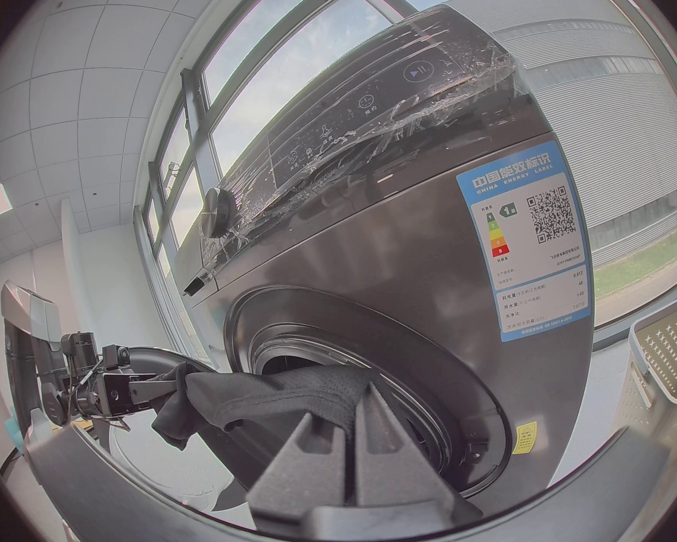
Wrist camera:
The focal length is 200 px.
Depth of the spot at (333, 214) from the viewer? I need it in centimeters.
about 14.2cm
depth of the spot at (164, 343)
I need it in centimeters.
about 275.1cm
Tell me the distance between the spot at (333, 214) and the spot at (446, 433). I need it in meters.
about 0.237m
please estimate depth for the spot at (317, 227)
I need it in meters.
about 0.152m
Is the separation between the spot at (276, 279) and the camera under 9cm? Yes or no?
no
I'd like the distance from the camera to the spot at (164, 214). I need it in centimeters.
about 206.2cm
